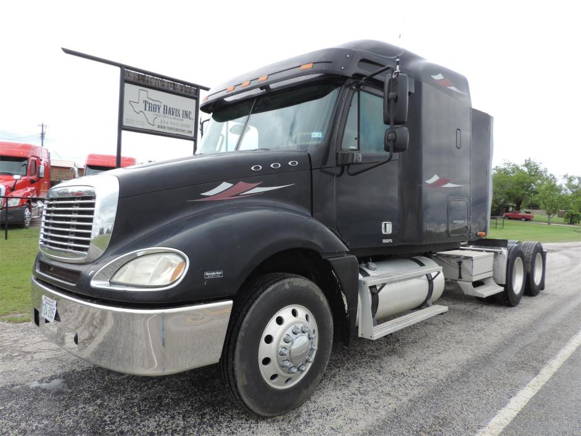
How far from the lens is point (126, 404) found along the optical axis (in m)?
2.87

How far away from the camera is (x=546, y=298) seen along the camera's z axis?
699 cm

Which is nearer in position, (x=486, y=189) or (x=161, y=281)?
(x=161, y=281)

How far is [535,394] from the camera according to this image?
10.5 feet

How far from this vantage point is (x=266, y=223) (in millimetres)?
2701

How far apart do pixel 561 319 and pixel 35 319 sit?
6.34 metres

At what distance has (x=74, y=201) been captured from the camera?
274cm

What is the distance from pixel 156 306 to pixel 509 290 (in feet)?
19.1

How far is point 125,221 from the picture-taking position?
249 centimetres

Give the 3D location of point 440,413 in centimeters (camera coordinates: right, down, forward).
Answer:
(110, 143, 285)

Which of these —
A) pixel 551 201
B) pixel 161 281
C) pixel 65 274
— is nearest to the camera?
pixel 161 281

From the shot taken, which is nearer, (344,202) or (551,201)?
(344,202)

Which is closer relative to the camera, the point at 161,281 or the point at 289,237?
the point at 161,281

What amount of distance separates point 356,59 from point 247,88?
3.56 feet

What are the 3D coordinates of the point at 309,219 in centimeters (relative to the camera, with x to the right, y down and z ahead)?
(15, 1, 305)

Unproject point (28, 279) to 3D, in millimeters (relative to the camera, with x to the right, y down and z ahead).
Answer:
(-4390, 1024, 6559)

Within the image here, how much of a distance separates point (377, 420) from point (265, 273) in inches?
51.2

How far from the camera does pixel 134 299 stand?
7.30 ft

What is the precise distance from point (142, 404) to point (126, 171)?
1.71m

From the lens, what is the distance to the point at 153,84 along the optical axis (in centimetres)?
808

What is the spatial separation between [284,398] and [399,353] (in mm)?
1773

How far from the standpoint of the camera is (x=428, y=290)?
455 centimetres

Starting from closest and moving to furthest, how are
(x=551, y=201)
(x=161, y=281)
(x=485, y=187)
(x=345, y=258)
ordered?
(x=161, y=281)
(x=345, y=258)
(x=485, y=187)
(x=551, y=201)
